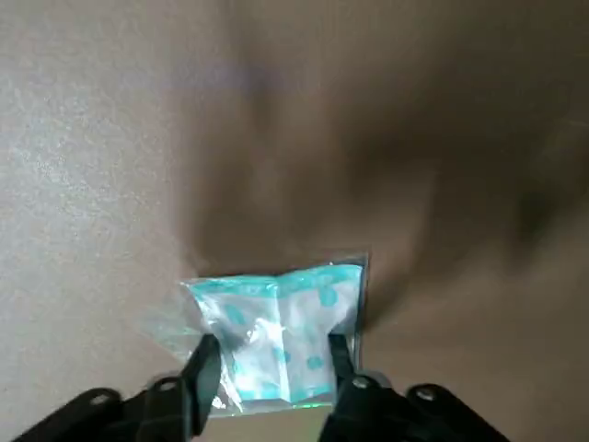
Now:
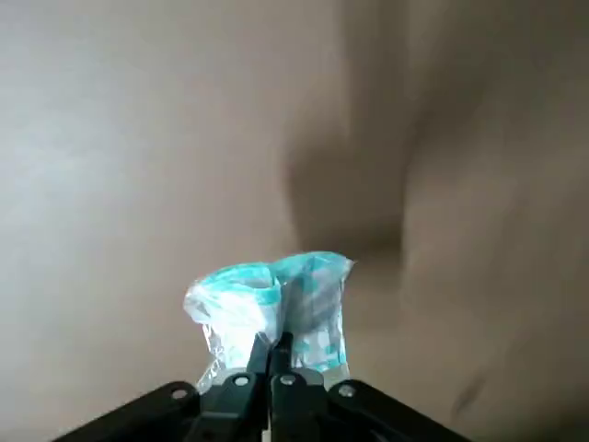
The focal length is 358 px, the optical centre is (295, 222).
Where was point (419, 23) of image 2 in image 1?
[204, 131]
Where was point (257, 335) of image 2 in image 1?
moved
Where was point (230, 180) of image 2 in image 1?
[50, 309]
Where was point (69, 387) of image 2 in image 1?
out of view
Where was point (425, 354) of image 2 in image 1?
out of view
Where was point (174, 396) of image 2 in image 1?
on the gripper
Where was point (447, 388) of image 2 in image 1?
out of view
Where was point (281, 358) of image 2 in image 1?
on the gripper
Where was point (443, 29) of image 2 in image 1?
[241, 136]
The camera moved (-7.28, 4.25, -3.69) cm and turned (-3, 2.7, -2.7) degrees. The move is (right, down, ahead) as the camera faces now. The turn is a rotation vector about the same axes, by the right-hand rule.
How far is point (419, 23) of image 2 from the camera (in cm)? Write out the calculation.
Match in image 1: (204, 131)
Lens distortion: small
With the camera's turn undone = (204, 131) rotated by (3, -2.7, 2.7) degrees = (189, 105)
Disparity in x = 189 − 419 = -230 px
Pixels from centre = 189 − 295 = -106 px
Depth = (focal length × move right − pixels from centre × move ahead) / disparity = (358 × (-7.28) − (-106) × (-3.69)) / (-230) = (-2606.24 − 391.14) / (-230) = -2997.38 / (-230) = 13.0 cm
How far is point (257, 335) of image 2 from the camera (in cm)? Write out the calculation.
Match in image 1: it moved, so can't triangulate
Depth ≈ 14.3 cm
